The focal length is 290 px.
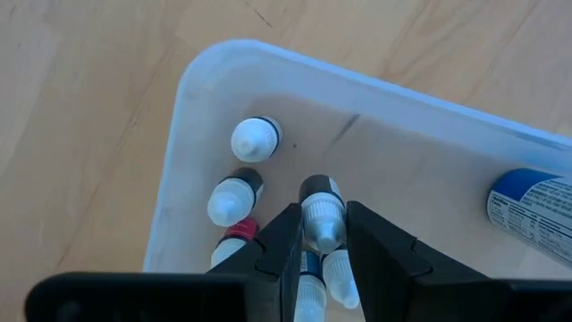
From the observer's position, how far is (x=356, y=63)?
0.14 meters

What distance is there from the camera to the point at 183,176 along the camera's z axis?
0.505ft

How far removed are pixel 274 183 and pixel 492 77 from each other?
0.12 metres

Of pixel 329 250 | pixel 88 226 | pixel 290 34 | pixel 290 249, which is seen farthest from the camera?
pixel 88 226

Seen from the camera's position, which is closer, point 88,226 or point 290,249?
point 290,249

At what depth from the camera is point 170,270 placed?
164 mm

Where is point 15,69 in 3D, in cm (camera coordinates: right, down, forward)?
(-13.8, -4.8, 14.5)

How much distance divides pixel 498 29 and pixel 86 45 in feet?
0.66

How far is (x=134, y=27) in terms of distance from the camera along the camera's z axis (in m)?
0.14

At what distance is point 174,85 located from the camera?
14.6 cm

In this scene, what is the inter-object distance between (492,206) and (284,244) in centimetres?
12.6

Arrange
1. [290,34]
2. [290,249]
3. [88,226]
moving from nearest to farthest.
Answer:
[290,249] → [290,34] → [88,226]

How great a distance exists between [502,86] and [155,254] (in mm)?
204

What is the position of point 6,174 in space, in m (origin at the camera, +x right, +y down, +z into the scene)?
(-0.153, 0.006, 0.155)

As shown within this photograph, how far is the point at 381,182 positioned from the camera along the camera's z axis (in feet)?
0.50

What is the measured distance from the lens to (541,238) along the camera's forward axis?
0.12 meters

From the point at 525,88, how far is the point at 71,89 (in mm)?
230

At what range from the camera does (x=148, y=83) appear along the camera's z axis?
14.6 centimetres

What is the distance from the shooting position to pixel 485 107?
0.474ft

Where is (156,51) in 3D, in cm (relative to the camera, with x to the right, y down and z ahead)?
(-6.5, -5.6, 14.3)

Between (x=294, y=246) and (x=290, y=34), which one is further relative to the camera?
(x=290, y=34)

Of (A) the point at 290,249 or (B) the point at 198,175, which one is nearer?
(A) the point at 290,249

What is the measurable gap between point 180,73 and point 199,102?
1.7 cm
